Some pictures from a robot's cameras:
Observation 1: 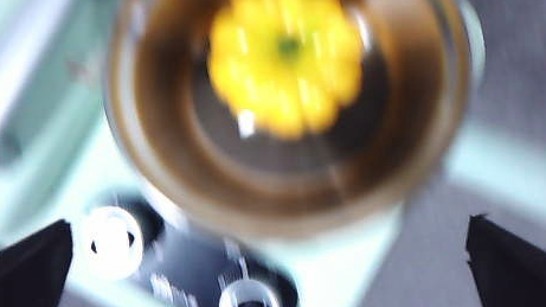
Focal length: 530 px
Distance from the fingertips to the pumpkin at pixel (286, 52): 5.8 inches.
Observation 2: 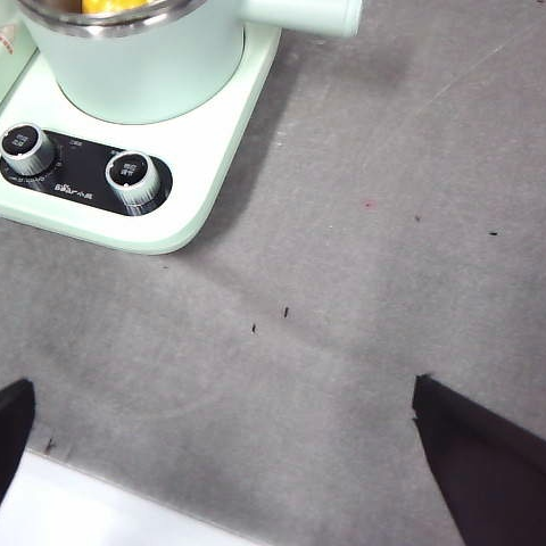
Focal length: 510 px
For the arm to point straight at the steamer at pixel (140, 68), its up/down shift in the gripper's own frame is 2.9 inches up.
